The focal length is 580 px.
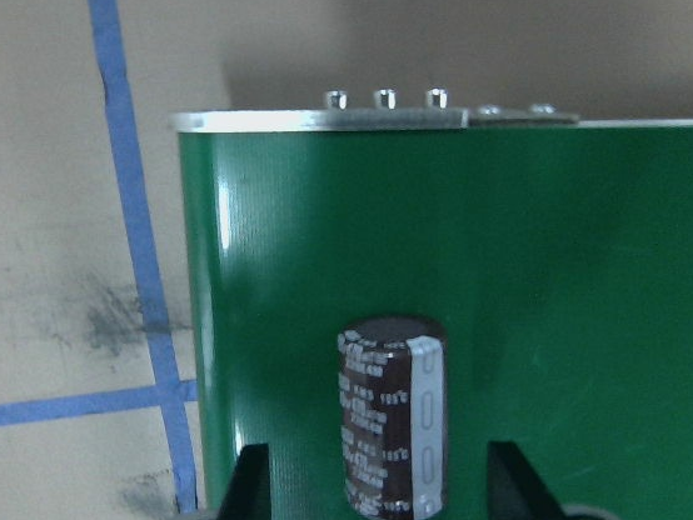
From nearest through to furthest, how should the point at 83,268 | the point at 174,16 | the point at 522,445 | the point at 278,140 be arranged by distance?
the point at 278,140
the point at 522,445
the point at 174,16
the point at 83,268

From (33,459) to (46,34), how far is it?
178 mm

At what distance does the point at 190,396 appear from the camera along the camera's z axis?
0.825ft

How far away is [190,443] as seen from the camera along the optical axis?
10.13 inches

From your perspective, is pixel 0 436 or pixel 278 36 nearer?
pixel 278 36

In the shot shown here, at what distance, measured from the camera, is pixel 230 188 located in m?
0.158

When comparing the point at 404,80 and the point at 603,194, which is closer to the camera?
the point at 603,194

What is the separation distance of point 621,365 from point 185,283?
0.164m

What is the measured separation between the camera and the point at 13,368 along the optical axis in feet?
0.787

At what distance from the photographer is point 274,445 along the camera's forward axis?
175mm

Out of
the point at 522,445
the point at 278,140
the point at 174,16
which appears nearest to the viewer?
the point at 278,140

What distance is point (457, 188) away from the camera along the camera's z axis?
16.5cm

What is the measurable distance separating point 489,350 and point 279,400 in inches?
2.58

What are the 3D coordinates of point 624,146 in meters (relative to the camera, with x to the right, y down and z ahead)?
(0.080, -0.033, 0.168)

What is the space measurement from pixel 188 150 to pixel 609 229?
12.5 cm

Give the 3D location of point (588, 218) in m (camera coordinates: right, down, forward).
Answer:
(0.071, -0.012, 0.172)

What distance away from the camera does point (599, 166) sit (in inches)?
6.64

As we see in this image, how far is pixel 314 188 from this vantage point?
6.31 inches

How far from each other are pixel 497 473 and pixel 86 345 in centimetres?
17.6

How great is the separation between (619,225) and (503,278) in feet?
0.125

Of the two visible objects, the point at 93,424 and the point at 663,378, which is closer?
the point at 663,378

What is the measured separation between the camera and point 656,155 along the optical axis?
0.559 feet

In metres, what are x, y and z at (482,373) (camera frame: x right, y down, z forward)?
(0.042, 0.035, 0.179)
